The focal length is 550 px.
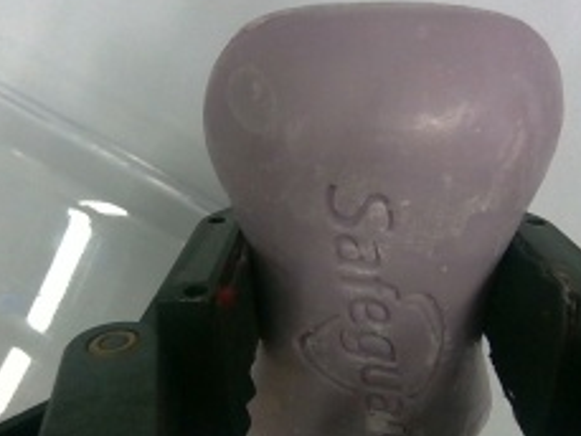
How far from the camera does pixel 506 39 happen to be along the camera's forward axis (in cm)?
6.9

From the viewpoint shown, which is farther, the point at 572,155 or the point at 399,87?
the point at 572,155

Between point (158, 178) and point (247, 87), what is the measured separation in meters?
0.097

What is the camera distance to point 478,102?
0.209ft

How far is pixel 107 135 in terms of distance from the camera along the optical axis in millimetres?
160

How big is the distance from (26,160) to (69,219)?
0.068 ft

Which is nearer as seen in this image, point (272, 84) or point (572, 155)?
point (272, 84)

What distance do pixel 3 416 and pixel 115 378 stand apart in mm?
129

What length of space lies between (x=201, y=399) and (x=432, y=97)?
0.048 meters

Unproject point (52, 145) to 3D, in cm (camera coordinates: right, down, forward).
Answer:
(-6.8, -2.1, 16.2)

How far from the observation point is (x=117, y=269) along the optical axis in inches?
6.36

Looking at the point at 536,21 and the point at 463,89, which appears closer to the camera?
the point at 463,89

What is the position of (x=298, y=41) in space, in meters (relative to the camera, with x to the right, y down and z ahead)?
(0.001, -0.021, 0.068)

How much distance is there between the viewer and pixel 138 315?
161 mm

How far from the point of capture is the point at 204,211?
0.519ft

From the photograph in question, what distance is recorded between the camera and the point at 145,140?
0.159 m

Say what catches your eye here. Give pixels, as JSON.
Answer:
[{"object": "soap bar", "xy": [379, 234]}]

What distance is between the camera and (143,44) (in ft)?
0.519
